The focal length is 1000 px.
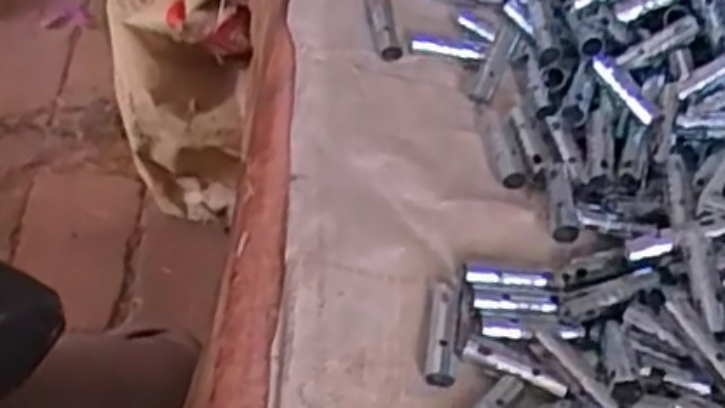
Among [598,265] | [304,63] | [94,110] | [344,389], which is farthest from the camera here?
[94,110]

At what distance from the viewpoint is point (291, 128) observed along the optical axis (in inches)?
16.51

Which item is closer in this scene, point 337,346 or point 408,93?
point 337,346

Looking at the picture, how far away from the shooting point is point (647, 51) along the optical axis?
44.5 centimetres

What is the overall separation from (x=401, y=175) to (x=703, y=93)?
135 mm

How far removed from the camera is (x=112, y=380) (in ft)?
1.277

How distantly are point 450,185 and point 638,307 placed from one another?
0.092 metres

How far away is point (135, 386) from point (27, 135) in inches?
26.95

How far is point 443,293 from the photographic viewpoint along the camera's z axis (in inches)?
14.75

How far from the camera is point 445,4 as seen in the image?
0.490 metres

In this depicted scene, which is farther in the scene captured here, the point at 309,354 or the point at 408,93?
the point at 408,93

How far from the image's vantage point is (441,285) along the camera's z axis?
378 mm

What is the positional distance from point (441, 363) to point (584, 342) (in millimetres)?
55

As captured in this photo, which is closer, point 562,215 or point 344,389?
point 344,389

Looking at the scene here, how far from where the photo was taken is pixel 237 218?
0.407 metres

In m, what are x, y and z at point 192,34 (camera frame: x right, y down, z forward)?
(-0.134, -0.134, 0.788)

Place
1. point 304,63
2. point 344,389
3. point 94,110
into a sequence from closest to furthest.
point 344,389, point 304,63, point 94,110

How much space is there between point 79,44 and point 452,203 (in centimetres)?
77.1

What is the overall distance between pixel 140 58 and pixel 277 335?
53.1cm

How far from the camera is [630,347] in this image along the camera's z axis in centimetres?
36.5

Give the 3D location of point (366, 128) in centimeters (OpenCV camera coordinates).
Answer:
(0.2, -3.3, 43.0)

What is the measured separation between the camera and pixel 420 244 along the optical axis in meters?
0.398

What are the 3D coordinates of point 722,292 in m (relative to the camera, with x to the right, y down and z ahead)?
(0.127, 0.031, 0.357)
